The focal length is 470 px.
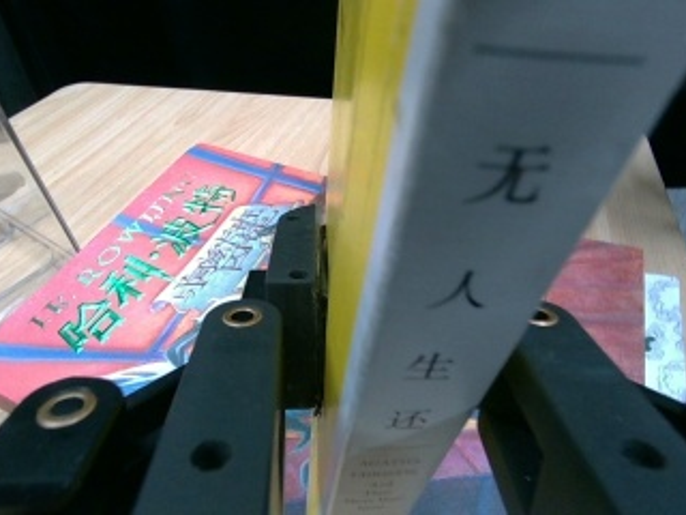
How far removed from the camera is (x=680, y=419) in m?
0.068

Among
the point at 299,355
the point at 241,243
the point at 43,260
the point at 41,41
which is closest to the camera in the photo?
the point at 299,355

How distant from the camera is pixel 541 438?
0.064m

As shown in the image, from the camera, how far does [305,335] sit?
0.294 ft

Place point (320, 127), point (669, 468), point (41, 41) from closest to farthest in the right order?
1. point (669, 468)
2. point (320, 127)
3. point (41, 41)

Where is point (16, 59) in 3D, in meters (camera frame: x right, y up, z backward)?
(-0.856, 0.519, -1.184)

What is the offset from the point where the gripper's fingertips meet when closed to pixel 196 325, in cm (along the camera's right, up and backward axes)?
(-6.8, -2.6, -8.0)

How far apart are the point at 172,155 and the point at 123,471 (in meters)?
0.374

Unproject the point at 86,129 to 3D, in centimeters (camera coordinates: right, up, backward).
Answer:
(-25.0, 12.5, -44.5)

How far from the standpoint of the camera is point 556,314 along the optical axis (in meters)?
0.084

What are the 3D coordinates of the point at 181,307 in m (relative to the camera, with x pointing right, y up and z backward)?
(-0.070, -0.022, -0.199)

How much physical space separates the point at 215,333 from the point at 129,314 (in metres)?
0.143

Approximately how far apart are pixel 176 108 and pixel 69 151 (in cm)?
11.3

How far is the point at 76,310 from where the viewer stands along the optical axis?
198 millimetres

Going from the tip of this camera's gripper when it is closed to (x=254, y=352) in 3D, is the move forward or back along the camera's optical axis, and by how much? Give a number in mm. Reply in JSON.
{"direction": "back", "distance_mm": 42}

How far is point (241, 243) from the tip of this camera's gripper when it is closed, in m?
0.127

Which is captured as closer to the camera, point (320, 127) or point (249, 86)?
point (320, 127)

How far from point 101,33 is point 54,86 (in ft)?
0.673

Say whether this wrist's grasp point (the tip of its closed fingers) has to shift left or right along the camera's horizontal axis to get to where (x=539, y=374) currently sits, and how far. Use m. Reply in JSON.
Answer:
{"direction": "right", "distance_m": 0.022}

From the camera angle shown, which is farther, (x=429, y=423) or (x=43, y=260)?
(x=43, y=260)

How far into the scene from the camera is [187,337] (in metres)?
0.188

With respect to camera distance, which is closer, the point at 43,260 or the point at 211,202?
the point at 211,202

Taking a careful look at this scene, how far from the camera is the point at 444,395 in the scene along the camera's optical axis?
0.066 m

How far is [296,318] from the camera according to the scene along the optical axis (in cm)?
8.9

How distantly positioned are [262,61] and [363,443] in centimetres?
128.8

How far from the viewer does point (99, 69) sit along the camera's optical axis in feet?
4.320

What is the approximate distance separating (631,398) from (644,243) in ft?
0.886
